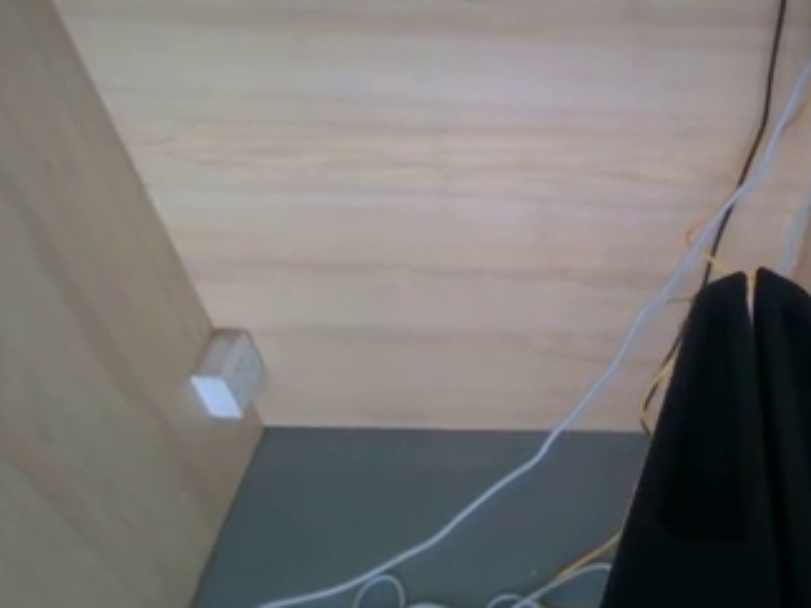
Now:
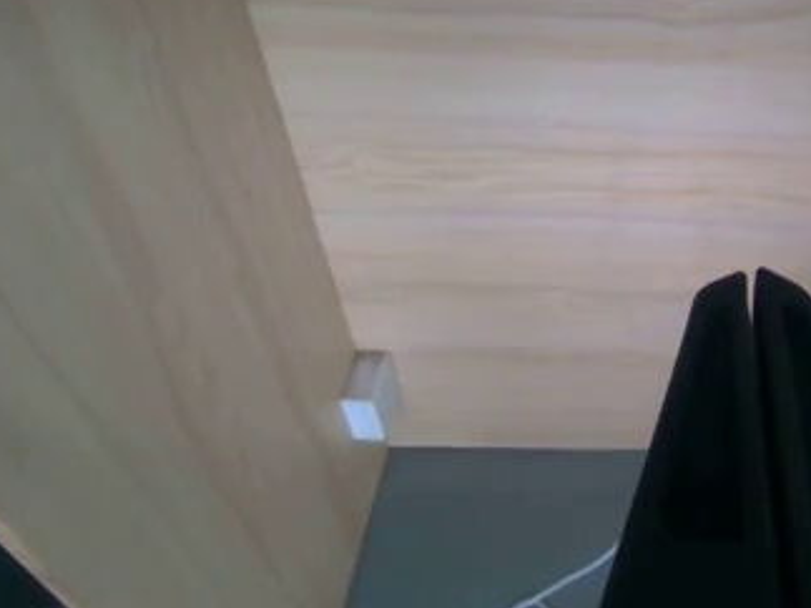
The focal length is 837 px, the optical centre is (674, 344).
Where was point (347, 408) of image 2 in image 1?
[198, 385]
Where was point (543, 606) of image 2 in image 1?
[395, 580]
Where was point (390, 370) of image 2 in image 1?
[249, 348]
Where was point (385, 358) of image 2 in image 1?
[243, 336]
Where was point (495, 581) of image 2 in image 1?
[351, 558]
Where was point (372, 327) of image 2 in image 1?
[226, 305]
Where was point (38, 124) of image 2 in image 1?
out of view
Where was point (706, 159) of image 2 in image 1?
[526, 135]
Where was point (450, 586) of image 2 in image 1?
[306, 562]
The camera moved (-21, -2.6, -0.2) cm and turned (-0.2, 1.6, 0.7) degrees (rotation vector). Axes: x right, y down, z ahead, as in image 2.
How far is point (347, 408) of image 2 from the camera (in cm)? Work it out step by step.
In image 1: (198, 385)
Lens distortion: small
Without the rotation = (198, 385) rotated by (0.2, -1.6, -0.7) degrees = (167, 389)
Parallax in x = 167 - 347 = -180 px
Pixels from centre = 167 - 674 = -507 px
Depth = (focal length * move right - pixels from centre * move ahead) / parallax = (837 * (-21) - (-507) * (-0.2)) / (-180) = (-17577 - 101.4) / (-180) = -17678.4 / (-180) = 98.2 cm
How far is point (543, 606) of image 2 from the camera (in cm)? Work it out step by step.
In image 1: (395, 580)
Lens distortion: small
Without the rotation = (395, 580) rotated by (0.2, -1.6, -0.7) degrees = (372, 583)
Parallax in x = 372 - 543 = -171 px
Pixels from centre = 372 - 674 = -302 px
Depth = (focal length * move right - pixels from centre * move ahead) / parallax = (837 * (-21) - (-302) * (-0.2)) / (-171) = (-17577 - 60.4) / (-171) = -17637.4 / (-171) = 103.1 cm
